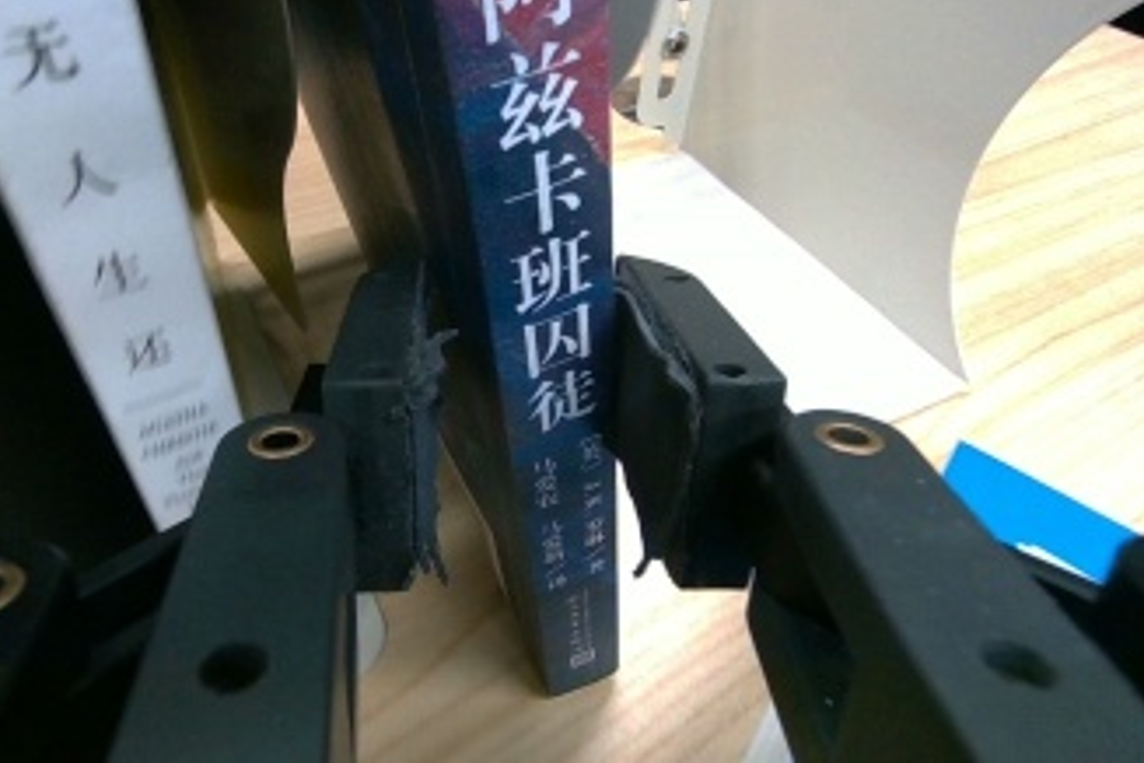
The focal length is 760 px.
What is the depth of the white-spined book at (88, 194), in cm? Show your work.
True size ≈ 1.4 cm
Endpoints: (14, 229), (173, 155)
Size in the image = sqrt((173 - 14)^2 + (229 - 155)^2) = 175 px
Distance = focal length * true size / size in the image = 760 * 1.4 / 175 = 6.1 cm
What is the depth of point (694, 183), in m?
0.27
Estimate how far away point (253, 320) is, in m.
0.22
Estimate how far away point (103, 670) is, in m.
0.06
